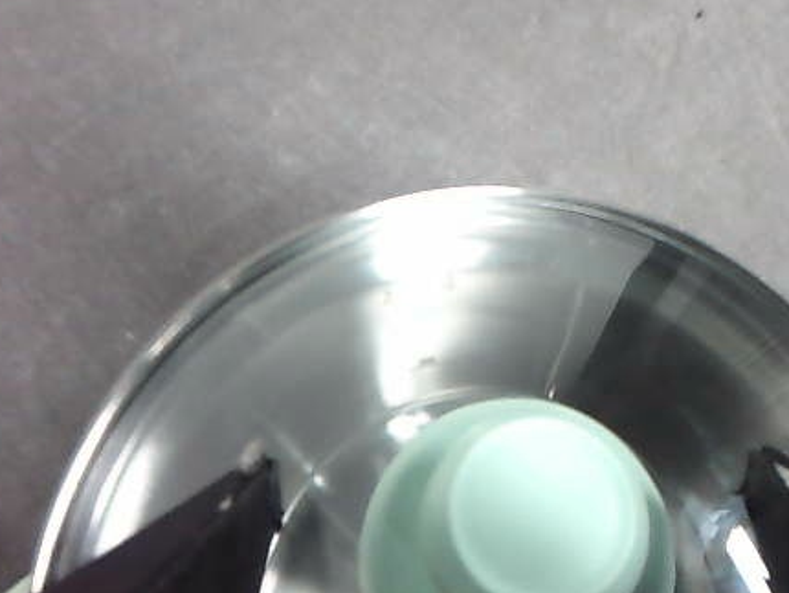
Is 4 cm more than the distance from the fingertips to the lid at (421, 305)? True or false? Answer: false
